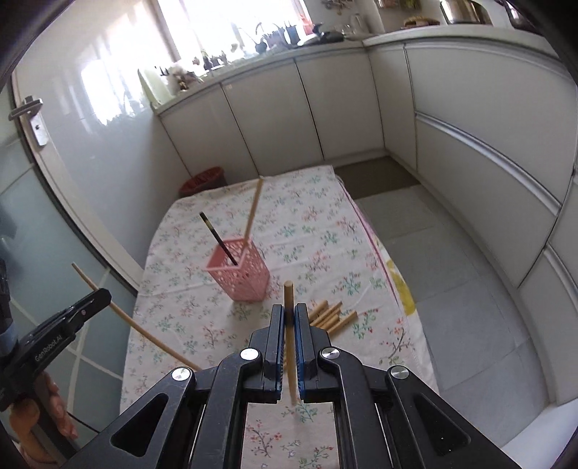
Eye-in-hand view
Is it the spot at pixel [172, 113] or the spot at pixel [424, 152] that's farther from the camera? The spot at pixel [172, 113]
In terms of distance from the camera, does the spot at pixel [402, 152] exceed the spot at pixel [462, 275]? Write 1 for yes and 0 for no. 1
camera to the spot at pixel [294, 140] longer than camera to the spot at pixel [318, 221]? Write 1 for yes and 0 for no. 1
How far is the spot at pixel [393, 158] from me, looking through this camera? 120.1 cm
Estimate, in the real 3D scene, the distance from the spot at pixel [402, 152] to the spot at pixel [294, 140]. 60.0 cm
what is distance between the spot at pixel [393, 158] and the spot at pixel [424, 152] 45.6 cm
